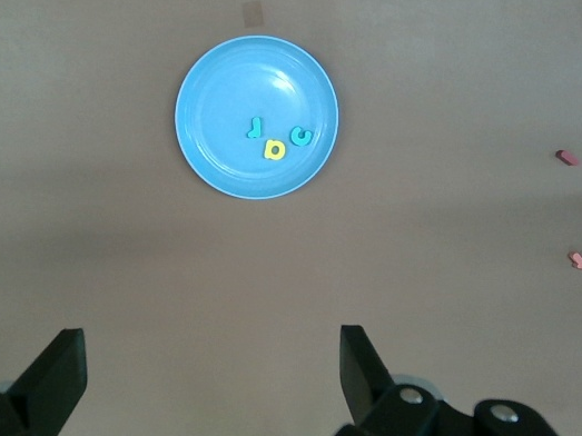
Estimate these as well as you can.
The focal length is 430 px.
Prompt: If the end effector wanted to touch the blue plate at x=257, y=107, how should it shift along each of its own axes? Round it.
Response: 3 cm to the right, 11 cm up, 38 cm forward

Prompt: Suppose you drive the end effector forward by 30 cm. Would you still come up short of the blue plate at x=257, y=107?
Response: yep

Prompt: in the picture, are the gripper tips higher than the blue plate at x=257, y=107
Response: nope

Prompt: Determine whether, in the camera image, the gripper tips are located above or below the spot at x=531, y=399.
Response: above

